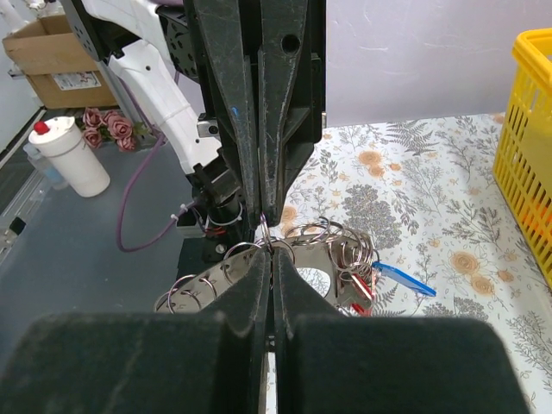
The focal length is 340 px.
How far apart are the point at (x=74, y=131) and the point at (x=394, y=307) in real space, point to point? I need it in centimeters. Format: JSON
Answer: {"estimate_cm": 66.3}
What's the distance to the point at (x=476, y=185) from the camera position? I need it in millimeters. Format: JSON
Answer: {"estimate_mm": 612}
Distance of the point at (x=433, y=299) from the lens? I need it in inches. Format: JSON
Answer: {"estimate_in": 19.1}
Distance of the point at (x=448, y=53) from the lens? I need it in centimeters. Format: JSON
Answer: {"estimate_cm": 70.9}
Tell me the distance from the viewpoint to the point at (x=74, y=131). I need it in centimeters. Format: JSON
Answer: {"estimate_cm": 66.1}
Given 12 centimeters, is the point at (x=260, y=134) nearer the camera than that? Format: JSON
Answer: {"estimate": false}
